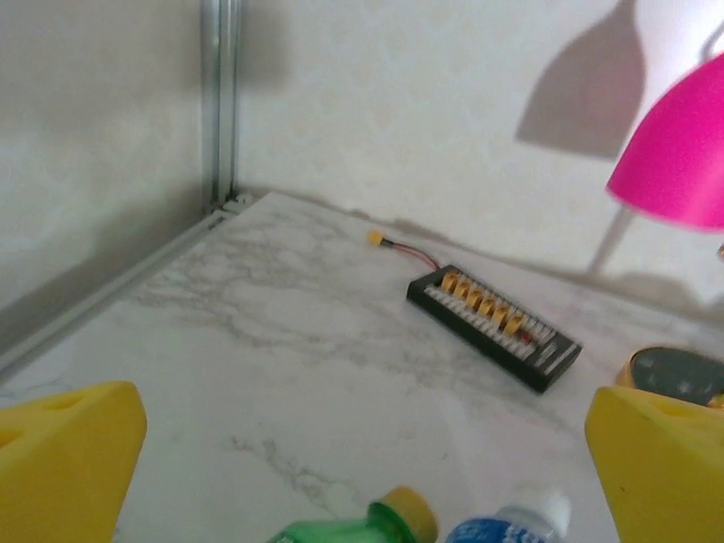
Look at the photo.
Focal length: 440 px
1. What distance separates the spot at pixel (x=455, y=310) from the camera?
Looks like 380 mm.
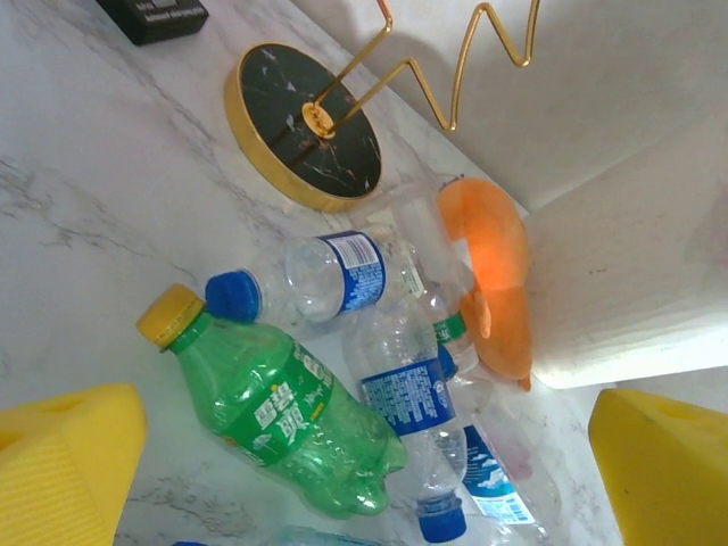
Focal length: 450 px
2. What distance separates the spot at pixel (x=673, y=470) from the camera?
Looks like 73 mm.
